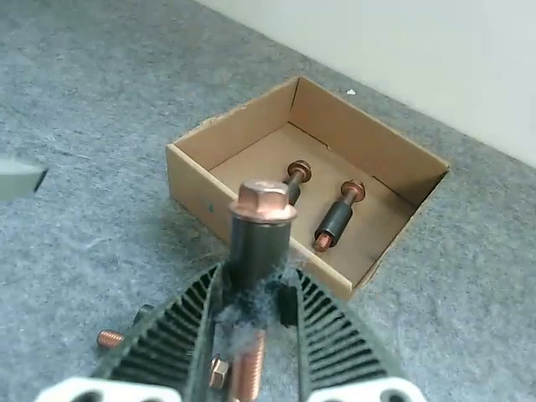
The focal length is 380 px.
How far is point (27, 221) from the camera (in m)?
0.25
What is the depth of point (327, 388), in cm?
7.7
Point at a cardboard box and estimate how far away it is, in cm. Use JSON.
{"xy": [296, 121], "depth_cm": 36.8}
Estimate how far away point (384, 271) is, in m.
0.28
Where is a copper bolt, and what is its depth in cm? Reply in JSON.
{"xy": [109, 338], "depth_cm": 21.0}
